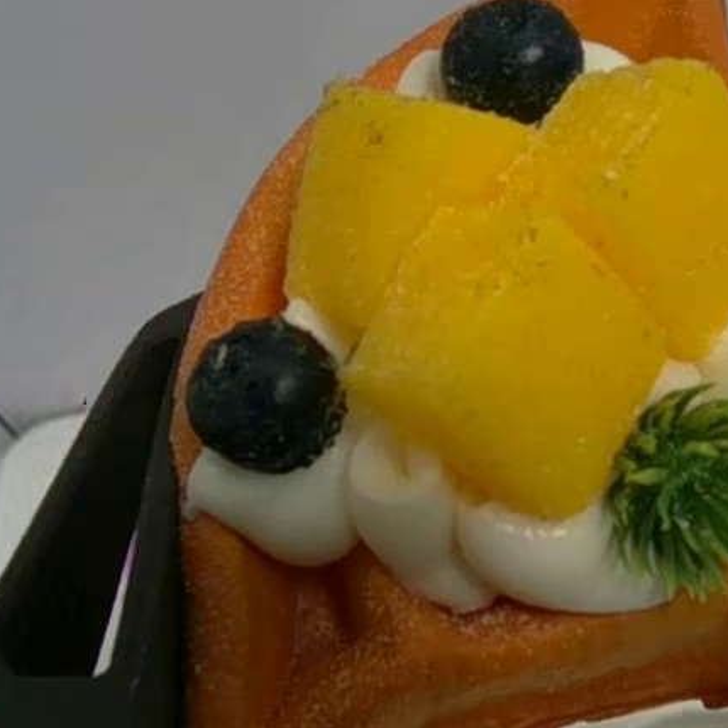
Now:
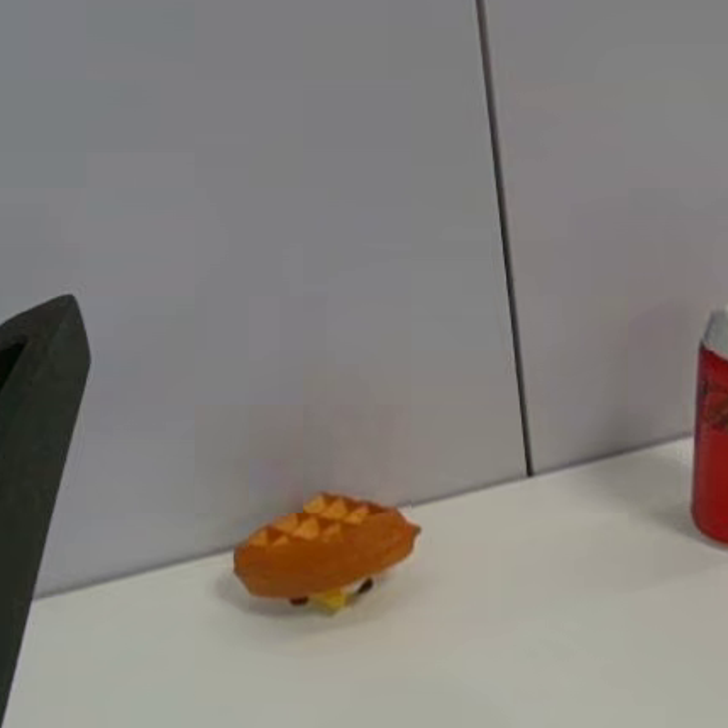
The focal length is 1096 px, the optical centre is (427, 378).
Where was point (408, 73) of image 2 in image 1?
out of view
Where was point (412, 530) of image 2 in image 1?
hidden
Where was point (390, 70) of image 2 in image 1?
out of view
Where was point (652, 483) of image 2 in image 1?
out of view
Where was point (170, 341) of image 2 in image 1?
[271, 76]
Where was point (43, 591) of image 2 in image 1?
hidden
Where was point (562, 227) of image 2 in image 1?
out of view
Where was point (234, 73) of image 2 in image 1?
out of view
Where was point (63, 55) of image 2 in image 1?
out of view
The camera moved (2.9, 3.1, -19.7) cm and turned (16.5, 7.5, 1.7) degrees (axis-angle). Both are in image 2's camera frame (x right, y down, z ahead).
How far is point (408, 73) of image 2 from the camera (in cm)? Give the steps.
Same point in image 1: out of view, so can't triangulate
Estimated depth: about 56.7 cm
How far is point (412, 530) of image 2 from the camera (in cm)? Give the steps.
Same point in image 1: hidden, so can't triangulate
Estimated depth: about 65.5 cm
